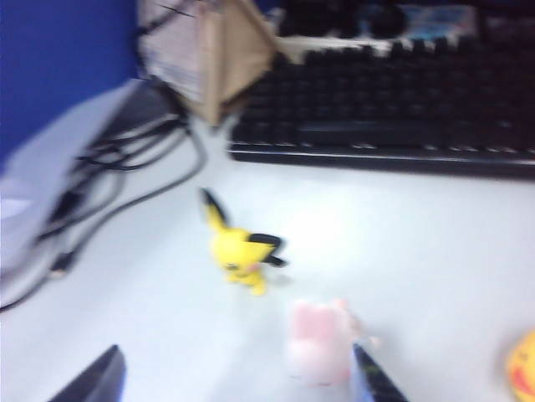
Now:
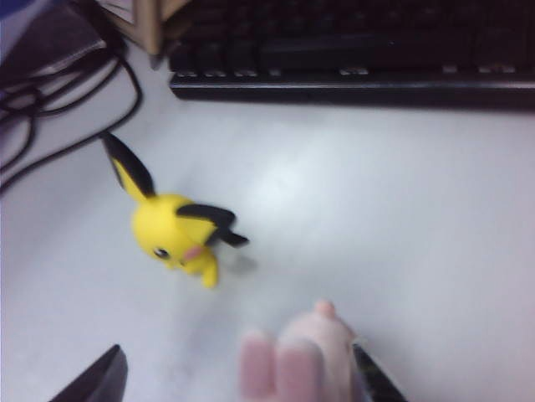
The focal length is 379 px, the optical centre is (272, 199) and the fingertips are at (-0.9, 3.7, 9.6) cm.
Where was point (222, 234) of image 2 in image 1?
[271, 256]
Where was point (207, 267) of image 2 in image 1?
[258, 281]
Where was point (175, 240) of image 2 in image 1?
[243, 258]
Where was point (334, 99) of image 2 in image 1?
[350, 164]
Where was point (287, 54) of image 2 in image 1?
[316, 132]
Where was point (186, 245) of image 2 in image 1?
[250, 262]
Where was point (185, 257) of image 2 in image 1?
[248, 270]
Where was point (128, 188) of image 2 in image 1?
[209, 223]
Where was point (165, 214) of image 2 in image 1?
[236, 240]
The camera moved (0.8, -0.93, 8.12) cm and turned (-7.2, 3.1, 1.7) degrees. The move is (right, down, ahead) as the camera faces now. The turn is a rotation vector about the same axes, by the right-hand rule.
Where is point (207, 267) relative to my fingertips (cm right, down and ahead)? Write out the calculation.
In image 1: (258, 281)
Lens distortion: small
Without the rotation = (258, 281) rotated by (7.2, -3.1, -1.7) degrees = (240, 233)
Disparity in y = 233 - 267 = -34 px
Pixels from centre = 233 - 199 = 34 px
Depth = (focal length * move down - pixels from centre * move ahead) / disparity = (379 * (-0.93) - 34 * 8.12) / (-34) = (-352.47 - 276.08) / (-34) = -628.55 / (-34) = 18.5 cm
Right of the camera = (x - centre x) * depth / focal length = (207 - 272) * 18.5 / 379 = -3.2 cm
Down from the camera = (y - centre y) * depth / focal length = (267 - 199) * 18.5 / 379 = 3.3 cm
From the fingertips = (right, down, depth) - fingertips = (-3.2, 3.3, 18.5) - (-0.9, 3.7, 9.6) = (-2.3, -0.4, 8.9) cm
Between the fingers? no
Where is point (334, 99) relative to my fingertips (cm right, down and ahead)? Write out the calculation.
In image 1: (350, 164)
Lens distortion: small
Without the rotation = (350, 164) rotated by (7.2, -3.1, -1.7) degrees = (328, 114)
Disparity in y = 114 - 99 = 15 px
Pixels from centre = 114 - 199 = -85 px
Depth = (focal length * move down - pixels from centre * move ahead) / disparity = (379 * (-0.93) - (-85) * 8.12) / 15 = (-352.47 - (-690.2)) / 15 = 337.73 / 15 = 22.5 cm
Right of the camera = (x - centre x) * depth / focal length = (334 - 272) * 22.5 / 379 = 3.7 cm
Down from the camera = (y - centre y) * depth / focal length = (99 - 199) * 22.5 / 379 = -5.9 cm
From the fingertips = (right, down, depth) - fingertips = (3.7, -5.9, 22.5) - (-0.9, 3.7, 9.6) = (4.6, -9.6, 12.9) cm
Between the fingers? no
